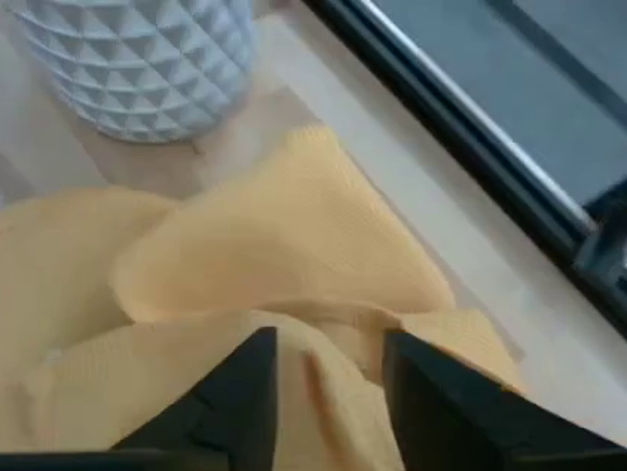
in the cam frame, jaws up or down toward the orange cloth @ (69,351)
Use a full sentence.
To line up on the orange cloth, the camera view shows the gripper should go down.
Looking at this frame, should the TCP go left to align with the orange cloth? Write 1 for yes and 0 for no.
1
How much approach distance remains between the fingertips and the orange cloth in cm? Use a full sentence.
The remaining forward travel before the fingers are even with the orange cloth is 11.1 centimetres.
